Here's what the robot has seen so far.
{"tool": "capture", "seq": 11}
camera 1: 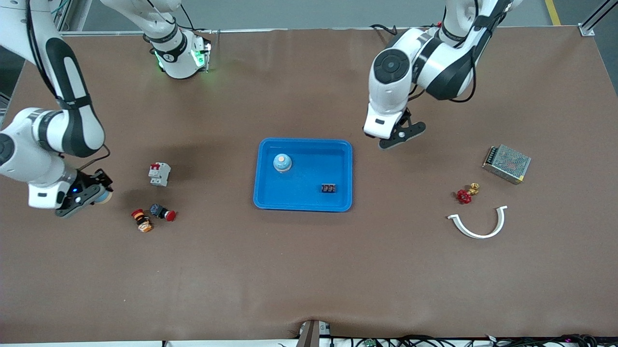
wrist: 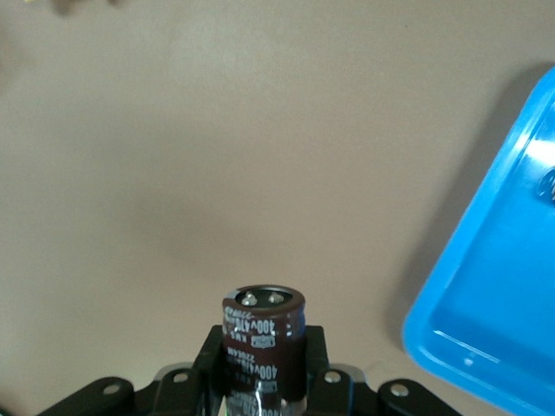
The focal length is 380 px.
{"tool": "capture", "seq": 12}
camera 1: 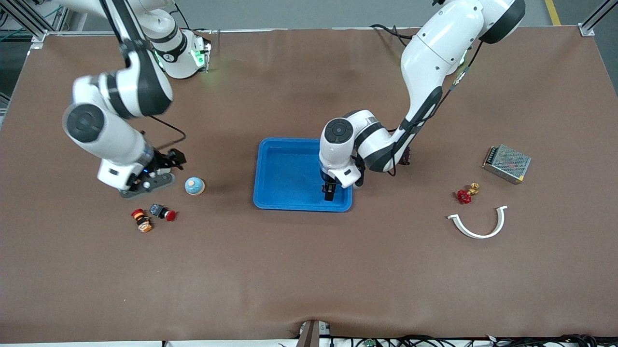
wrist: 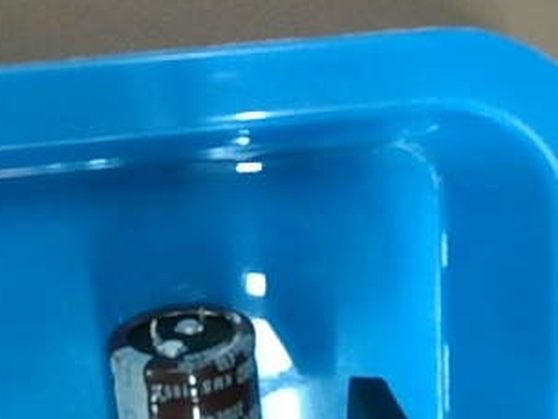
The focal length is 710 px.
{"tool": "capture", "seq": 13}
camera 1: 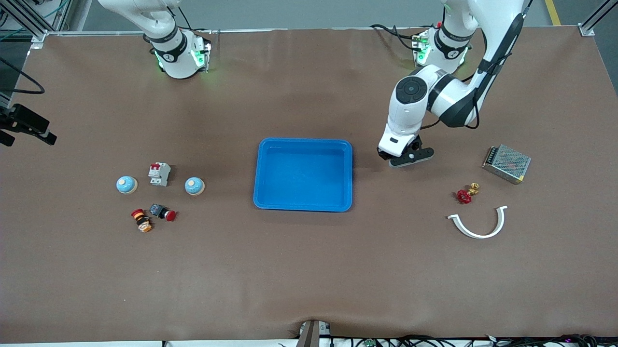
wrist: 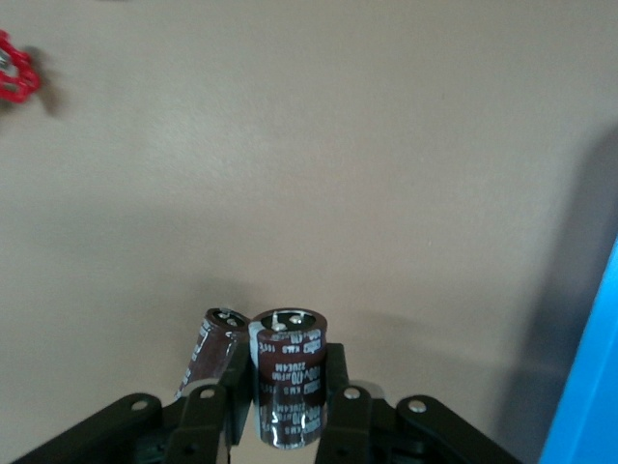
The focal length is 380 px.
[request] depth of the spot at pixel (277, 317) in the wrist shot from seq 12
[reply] That's 0.164 m.
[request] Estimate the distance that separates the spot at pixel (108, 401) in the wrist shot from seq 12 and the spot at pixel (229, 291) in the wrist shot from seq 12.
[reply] It comes to 0.037 m.
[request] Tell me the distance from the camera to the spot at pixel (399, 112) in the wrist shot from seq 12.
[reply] I'd say 0.126 m.
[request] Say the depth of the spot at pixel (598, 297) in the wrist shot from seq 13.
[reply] Estimated at 0.192 m.
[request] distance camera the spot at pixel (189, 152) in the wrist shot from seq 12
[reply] Close to 0.149 m.
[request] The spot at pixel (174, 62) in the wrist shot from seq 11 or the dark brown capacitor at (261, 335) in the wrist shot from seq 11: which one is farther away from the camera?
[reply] That would be the spot at pixel (174, 62) in the wrist shot from seq 11.
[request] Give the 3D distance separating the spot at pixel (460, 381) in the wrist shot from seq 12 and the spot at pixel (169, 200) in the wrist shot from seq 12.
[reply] They're about 0.079 m apart.
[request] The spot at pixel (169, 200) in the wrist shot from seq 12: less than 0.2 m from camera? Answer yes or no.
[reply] yes
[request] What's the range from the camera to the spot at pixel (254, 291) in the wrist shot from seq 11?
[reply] About 0.146 m.
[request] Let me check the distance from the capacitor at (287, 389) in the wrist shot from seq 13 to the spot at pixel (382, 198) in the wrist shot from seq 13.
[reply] I'd say 0.138 m.
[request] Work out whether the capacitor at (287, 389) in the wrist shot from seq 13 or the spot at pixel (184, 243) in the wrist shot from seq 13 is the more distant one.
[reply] The farther one is the spot at pixel (184, 243) in the wrist shot from seq 13.
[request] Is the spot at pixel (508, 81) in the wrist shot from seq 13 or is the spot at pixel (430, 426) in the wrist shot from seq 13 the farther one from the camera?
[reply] The spot at pixel (508, 81) in the wrist shot from seq 13, I'd say.
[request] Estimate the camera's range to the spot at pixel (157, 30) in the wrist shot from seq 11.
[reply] 0.352 m from the camera.
